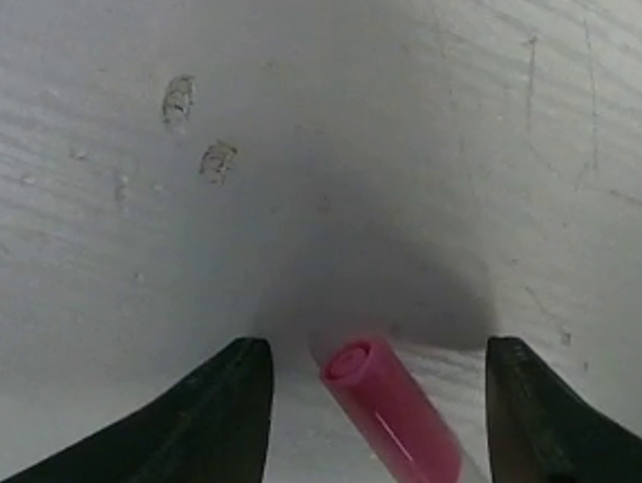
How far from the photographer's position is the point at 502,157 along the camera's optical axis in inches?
5.46

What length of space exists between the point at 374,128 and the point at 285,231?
0.02m

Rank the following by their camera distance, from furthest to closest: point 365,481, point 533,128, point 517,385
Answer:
1. point 365,481
2. point 533,128
3. point 517,385

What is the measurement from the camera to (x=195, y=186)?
5.49 inches

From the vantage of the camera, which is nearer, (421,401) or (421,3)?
(421,3)

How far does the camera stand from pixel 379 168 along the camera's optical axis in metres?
0.14

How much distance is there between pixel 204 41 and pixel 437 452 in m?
0.08

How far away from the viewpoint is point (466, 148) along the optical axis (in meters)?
0.14

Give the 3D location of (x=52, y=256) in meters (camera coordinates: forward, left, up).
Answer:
(0.143, 0.042, -0.002)

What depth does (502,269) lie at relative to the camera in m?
0.15

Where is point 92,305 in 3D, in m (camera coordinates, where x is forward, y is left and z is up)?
(0.147, 0.037, -0.010)

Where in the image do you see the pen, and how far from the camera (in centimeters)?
(394, 421), 14.7 centimeters

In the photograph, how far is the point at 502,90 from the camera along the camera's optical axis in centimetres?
13.5

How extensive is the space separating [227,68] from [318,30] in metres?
0.01

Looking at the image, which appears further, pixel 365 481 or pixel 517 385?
pixel 365 481

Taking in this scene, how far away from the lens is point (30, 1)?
128 mm

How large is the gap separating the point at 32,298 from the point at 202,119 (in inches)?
1.62

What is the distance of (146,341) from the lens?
149 mm
